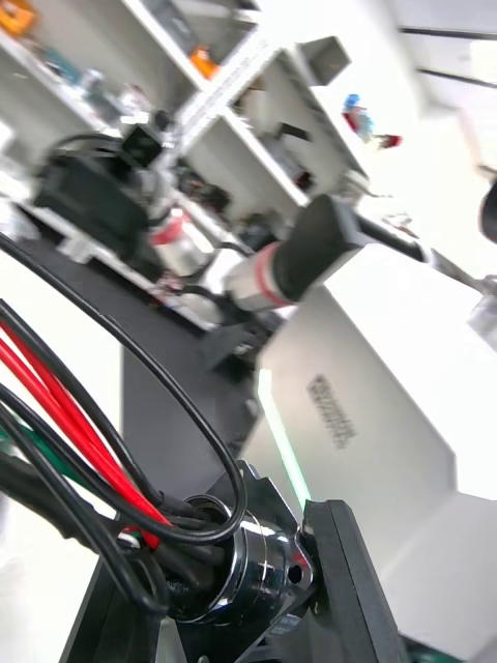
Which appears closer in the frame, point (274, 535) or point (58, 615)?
point (274, 535)

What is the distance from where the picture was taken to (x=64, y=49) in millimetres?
2287

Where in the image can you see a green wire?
(45, 449)

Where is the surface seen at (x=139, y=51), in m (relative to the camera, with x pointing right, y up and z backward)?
(-0.628, 1.658, -2.388)

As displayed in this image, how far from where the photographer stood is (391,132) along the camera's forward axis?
9.692ft

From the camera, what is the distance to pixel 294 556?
85mm

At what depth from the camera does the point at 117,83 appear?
2447mm

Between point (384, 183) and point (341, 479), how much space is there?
10.427ft

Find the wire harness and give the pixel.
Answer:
(125, 457)

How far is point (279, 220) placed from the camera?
10.364 feet

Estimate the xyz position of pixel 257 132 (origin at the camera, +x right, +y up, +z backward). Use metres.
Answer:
(0.084, 1.360, -2.776)

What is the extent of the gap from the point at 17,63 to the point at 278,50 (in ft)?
4.82

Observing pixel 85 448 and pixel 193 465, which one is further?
pixel 193 465

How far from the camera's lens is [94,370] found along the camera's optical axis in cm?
96.1

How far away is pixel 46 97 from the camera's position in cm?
238.8

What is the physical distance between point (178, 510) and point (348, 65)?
9.366 feet

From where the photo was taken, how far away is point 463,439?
0.667 feet

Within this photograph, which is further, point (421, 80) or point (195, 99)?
point (421, 80)

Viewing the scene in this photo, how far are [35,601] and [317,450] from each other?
1.615 feet
